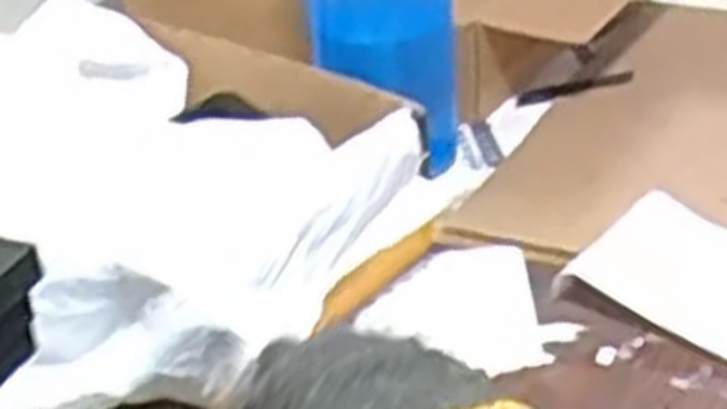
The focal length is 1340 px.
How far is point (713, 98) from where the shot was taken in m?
1.05

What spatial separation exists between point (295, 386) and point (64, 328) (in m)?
0.26

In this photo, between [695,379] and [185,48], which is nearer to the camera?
[695,379]

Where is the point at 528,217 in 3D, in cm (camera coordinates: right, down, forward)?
(11.5, 0.9, 93.9)

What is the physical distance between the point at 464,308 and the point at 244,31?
0.37 meters

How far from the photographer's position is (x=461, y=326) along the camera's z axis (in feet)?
2.63

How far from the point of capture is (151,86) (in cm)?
92.7

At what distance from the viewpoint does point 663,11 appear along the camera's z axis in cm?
127.4

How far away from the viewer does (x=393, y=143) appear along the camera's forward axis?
0.81 meters

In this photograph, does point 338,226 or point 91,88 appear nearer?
point 338,226

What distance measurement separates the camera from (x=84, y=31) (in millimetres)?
952

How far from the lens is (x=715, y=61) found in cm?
114.1

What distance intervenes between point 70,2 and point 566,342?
436mm

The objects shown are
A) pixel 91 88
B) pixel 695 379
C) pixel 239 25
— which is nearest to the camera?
pixel 695 379

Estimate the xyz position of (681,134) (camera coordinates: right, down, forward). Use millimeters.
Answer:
(238, -53, 1013)

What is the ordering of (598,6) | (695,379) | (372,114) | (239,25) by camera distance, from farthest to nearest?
(598,6), (239,25), (372,114), (695,379)

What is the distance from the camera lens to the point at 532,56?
3.499 ft

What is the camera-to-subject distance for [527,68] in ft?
3.53

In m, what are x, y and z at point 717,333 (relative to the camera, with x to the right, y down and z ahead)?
(0.203, 0.074, 0.785)

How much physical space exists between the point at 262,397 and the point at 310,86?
0.39 meters

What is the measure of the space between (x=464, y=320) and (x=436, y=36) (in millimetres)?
247

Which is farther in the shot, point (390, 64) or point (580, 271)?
point (390, 64)

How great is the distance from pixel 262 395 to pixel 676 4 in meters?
0.88
